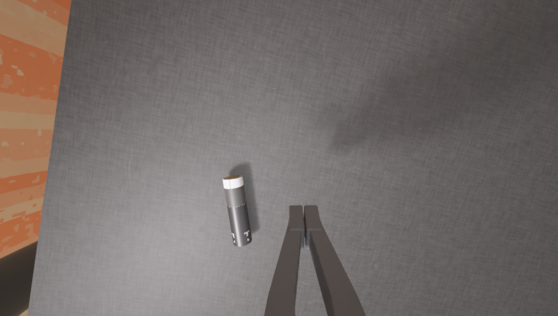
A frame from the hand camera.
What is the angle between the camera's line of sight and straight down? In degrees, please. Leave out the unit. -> 8
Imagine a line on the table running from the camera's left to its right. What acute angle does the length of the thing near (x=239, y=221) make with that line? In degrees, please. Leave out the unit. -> 83
